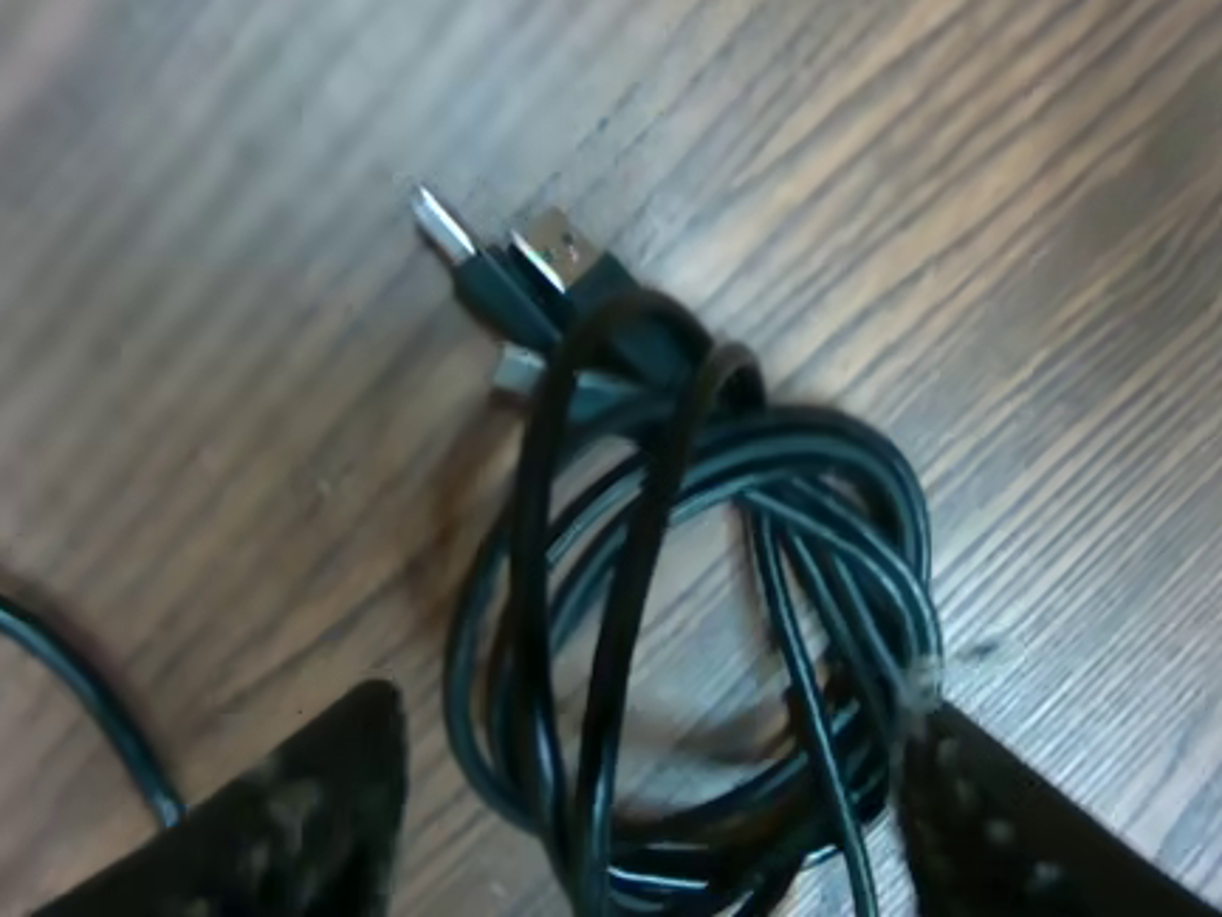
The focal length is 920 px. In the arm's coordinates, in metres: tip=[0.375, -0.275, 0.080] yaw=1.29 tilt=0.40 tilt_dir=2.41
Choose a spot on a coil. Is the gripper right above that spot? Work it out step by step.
Coil: at (650, 847)
Spot straight below the gripper: (584, 552)
Error right in the picture ≈ 0.014 m
Error up in the picture ≈ -0.062 m
Picture right, in the arm's axes = (cos(yaw), sin(yaw)) = (cos(1.29), sin(1.29)) = (0.277, 0.961)
Picture up, in the arm's axes = (-sin(yaw), cos(yaw)) = (-0.961, 0.277)
Move = error right × picture right + error up × picture up = 0.014 × (0.277, 0.961) + (-0.062) × (-0.961, 0.277) = (0.063, -0.004) m
New position = tip + move = (0.375, -0.275) + (0.063, -0.004) = (0.438, -0.279) m
Length of the move = √(0.063² + (-0.004)²) = 0.063 m
Lined up (within 0.02 m)? 0.063 ≥ 0.02, so no
